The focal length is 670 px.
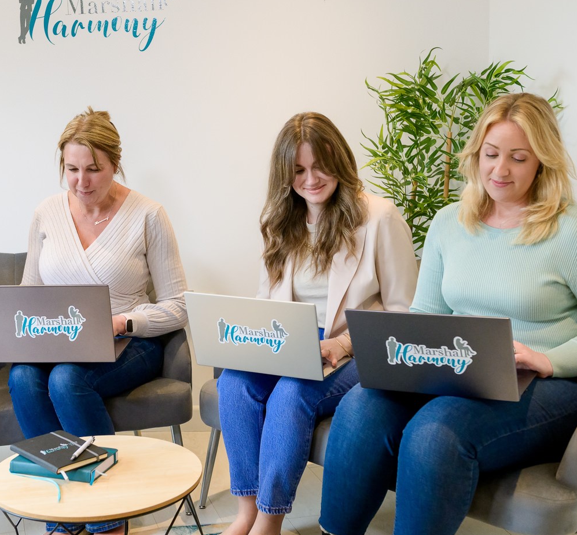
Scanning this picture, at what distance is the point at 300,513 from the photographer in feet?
6.61

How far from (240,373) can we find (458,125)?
1.55m

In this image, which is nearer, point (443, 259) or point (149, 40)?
point (443, 259)

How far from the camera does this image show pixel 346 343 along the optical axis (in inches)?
70.5

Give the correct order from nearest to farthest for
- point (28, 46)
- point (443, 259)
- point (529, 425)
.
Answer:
point (529, 425) < point (443, 259) < point (28, 46)

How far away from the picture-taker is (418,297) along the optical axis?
1769 millimetres

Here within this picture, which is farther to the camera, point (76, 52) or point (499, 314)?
point (76, 52)

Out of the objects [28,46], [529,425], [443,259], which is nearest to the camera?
[529,425]

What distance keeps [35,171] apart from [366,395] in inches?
66.8

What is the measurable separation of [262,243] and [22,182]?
96 cm

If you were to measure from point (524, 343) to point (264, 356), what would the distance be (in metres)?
0.60

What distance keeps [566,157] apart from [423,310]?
506mm

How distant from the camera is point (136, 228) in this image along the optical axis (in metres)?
2.11

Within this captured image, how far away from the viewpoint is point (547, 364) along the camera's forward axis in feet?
4.66

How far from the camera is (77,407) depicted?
1.78 m

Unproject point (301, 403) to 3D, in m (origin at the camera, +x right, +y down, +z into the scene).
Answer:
(0.03, 0.32, 1.61)

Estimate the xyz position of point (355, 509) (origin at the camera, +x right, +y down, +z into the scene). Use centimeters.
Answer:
(14, 52, 146)

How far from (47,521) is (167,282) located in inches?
40.2

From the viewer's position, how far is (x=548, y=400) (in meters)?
1.42

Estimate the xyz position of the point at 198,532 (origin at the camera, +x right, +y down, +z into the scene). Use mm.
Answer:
(-252, 740, 1891)

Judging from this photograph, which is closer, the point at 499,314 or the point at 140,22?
the point at 499,314

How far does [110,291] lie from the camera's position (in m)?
2.10

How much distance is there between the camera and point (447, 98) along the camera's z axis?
2.47m
